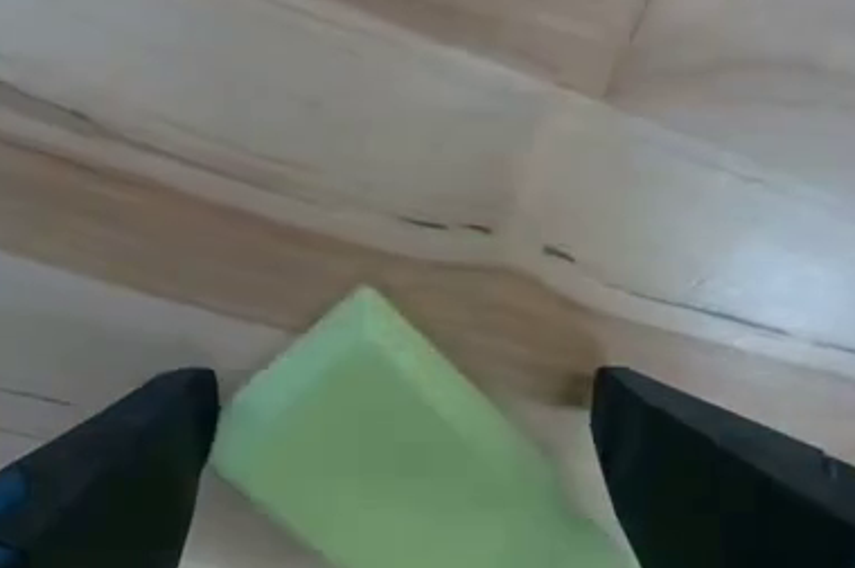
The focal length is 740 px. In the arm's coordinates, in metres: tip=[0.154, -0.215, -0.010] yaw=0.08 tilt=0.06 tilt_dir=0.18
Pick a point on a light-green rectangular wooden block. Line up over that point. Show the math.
Light-green rectangular wooden block: at (434, 478)
Spot straight below the gripper: (407, 398)
Offset right in the image ≈ 0.004 m
Offset up in the image ≈ -0.011 m
Image right, in the arm's axes = (cos(yaw), sin(yaw)) = (cos(0.08), sin(0.08)) = (0.997, 0.080)
Image up, in the arm's axes = (-sin(yaw), cos(yaw)) = (-0.080, 0.997)
Move = offset right × image right + offset up × image up = 0.004 × (0.997, 0.080) + (-0.011) × (-0.080, 0.997) = (0.005, -0.011) m
Goal = tip + move = (0.154, -0.215) + (0.005, -0.011) = (0.159, -0.226) m
Length of the move = √(0.005² + (-0.011)²) = 0.012 m
Lined up before the move (within 0.02 m)? 0.012 < 0.02, so yes
